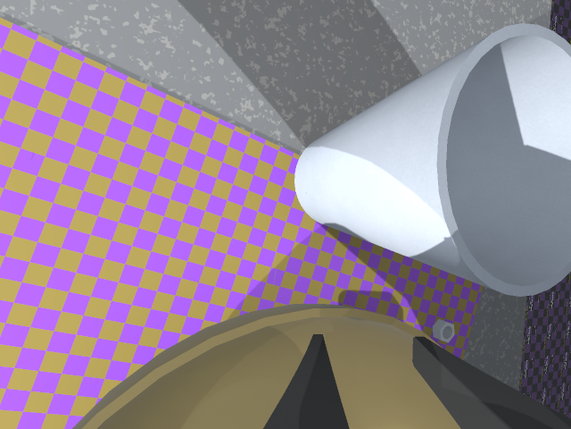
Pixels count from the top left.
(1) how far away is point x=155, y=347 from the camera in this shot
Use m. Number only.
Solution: 0.16
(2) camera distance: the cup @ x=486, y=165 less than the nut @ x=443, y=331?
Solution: Yes.
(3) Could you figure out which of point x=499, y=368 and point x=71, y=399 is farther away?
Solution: point x=499, y=368
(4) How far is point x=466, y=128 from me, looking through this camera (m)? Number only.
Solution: 0.14
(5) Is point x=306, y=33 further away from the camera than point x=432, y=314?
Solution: No.
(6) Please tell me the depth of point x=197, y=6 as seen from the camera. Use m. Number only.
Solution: 0.16
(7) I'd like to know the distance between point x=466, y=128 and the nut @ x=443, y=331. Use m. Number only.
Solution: 0.15
